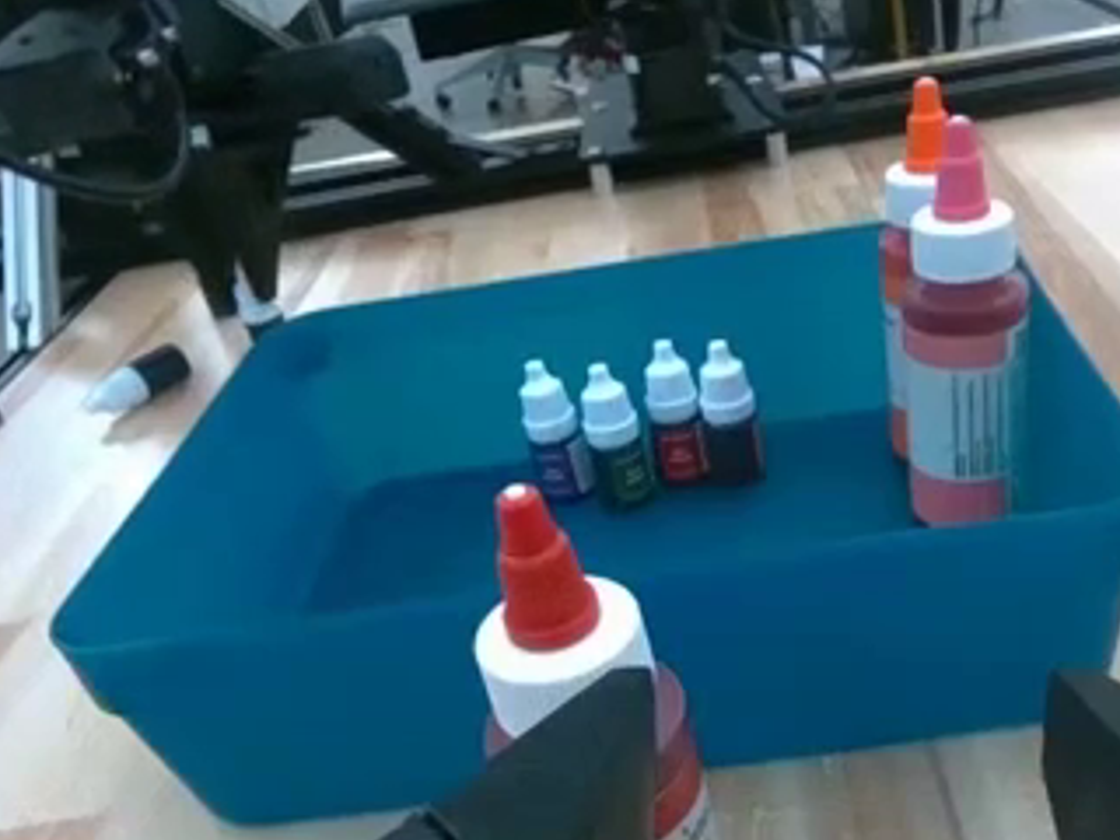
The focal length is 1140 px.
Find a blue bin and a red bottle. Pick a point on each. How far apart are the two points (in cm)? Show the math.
Blue bin: pixel (362, 470), depth: about 42.0 cm
Red bottle: pixel (967, 292), depth: about 29.9 cm
Gap in the image plane: about 20.3 cm
Depth gap = 42.0 - 29.9 = 12.1 cm
Straight-line distance = sqrt(gap in the image plane^2 + depth gap^2) = sqrt(20.3^2 + 12.1^2) = 23.6 cm
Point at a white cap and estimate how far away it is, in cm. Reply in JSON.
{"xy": [726, 397], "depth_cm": 36.9}
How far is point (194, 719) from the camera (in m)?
0.253
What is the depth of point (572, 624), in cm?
17.1
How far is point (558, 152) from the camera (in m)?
0.710
